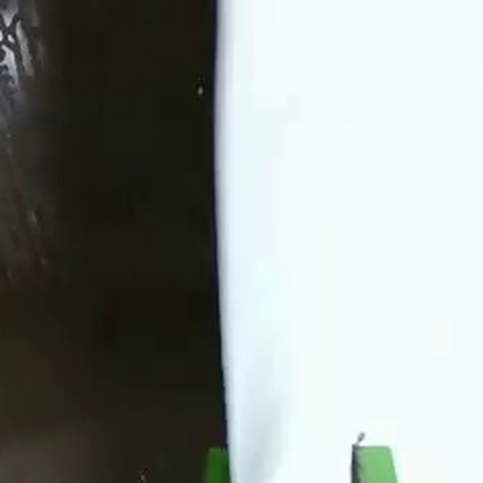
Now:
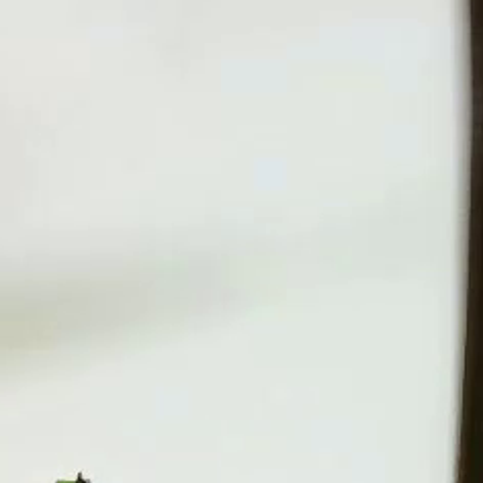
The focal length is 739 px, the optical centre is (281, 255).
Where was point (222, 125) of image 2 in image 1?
[381, 68]
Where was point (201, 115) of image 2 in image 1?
[361, 53]
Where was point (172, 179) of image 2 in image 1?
[319, 134]
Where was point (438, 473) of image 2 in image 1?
out of view
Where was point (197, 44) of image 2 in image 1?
out of view
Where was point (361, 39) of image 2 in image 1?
out of view
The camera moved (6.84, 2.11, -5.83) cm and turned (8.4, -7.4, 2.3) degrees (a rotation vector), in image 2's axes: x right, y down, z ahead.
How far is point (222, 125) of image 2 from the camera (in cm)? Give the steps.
In image 1: (381, 68)
Lens distortion: too large to triangulate
Estimated depth: about 24.4 cm
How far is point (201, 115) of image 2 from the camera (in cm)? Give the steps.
In image 1: (361, 53)
Lens distortion: too large to triangulate
Estimated depth: about 24.0 cm
